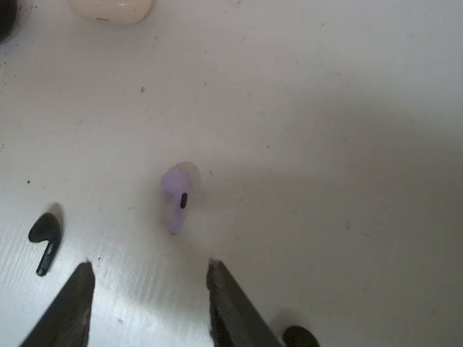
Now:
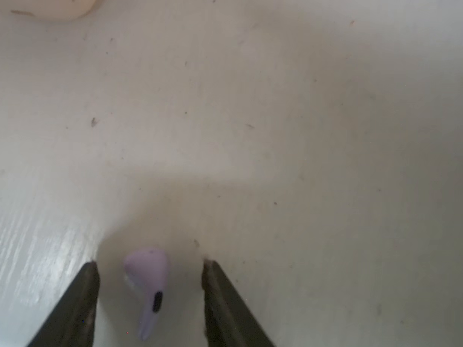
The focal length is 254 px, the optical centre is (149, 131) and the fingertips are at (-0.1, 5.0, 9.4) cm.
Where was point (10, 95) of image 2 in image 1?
[88, 73]
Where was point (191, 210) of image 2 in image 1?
[207, 150]
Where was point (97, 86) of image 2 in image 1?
[145, 67]
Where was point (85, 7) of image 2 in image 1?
[141, 15]
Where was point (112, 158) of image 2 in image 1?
[154, 114]
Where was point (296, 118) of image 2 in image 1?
[282, 88]
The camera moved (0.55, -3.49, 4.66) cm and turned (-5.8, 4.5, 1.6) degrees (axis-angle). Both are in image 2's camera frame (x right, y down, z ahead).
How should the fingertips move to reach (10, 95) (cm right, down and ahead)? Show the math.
Match in image 1: (88, 73)
Lens distortion: small
Without the rotation = (88, 73) rotated by (5.8, -4.5, -1.6) degrees = (62, 46)
Parallax in x = 62 - 10 = 52 px
Pixels from centre = 62 - 149 = -87 px
Depth = (focal length * move right - pixels from centre * move ahead) / parallax = (254 * 0.55 - (-87) * 4.66) / 52 = (139.7 - (-405.42)) / 52 = 545.12 / 52 = 10.5 cm
Right of the camera = (x - centre x) * depth / focal length = (10 - 149) * 10.5 / 254 = -5.7 cm
Down from the camera = (y - centre y) * depth / focal length = (95 - 131) * 10.5 / 254 = -1.5 cm
Offset = (right, down, depth) - fingertips = (-5.7, -1.5, 10.5) - (-0.1, 5.0, 9.4) = (-5.6, -6.5, 1.1) cm
Between the fingers? no
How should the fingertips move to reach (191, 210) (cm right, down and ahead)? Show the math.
Match in image 1: (207, 150)
Lens distortion: small
Without the rotation = (207, 150) rotated by (5.8, -4.5, -1.6) degrees = (186, 123)
Parallax in y = 123 - 210 = -87 px
Pixels from centre = 123 - 131 = -8 px
Depth = (focal length * move down - pixels from centre * move ahead) / parallax = (254 * (-3.49) - (-8) * 4.66) / (-87) = (-886.46 - (-37.28)) / (-87) = -849.18 / (-87) = 9.8 cm
Right of the camera = (x - centre x) * depth / focal length = (191 - 149) * 9.8 / 254 = 1.6 cm
Down from the camera = (y - centre y) * depth / focal length = (210 - 131) * 9.8 / 254 = 3.0 cm
Offset = (right, down, depth) - fingertips = (1.6, 3.0, 9.8) - (-0.1, 5.0, 9.4) = (1.7, -2.0, 0.4) cm
Between the fingers? no
